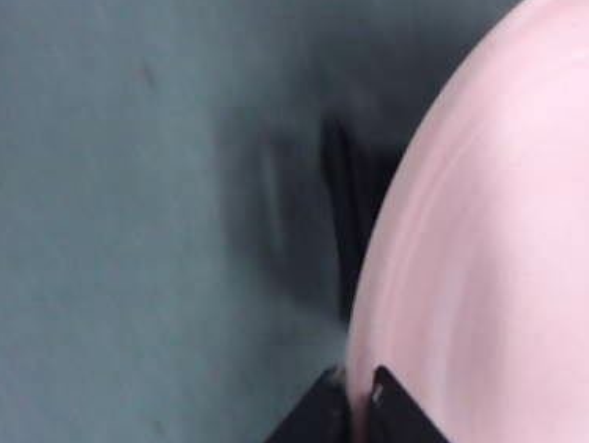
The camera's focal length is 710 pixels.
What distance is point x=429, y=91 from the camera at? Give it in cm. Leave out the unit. 51
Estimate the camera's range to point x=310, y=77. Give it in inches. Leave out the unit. 20
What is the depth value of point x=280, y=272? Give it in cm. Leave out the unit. 48
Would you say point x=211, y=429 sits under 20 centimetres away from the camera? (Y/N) N
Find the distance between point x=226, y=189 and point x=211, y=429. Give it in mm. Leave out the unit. 159
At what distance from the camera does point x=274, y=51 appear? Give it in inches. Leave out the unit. 21
